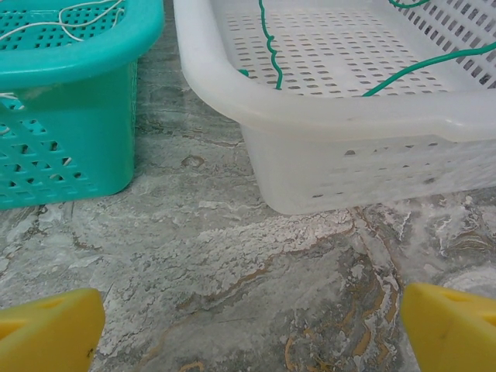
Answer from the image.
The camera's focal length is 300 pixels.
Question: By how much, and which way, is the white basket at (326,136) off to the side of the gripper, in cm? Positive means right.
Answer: +2.4

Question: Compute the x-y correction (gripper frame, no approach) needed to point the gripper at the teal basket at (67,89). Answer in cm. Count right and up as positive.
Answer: [-5.9, +5.9]

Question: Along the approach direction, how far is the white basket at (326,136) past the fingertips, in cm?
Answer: 2.5

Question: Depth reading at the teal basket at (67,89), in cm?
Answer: 9.7

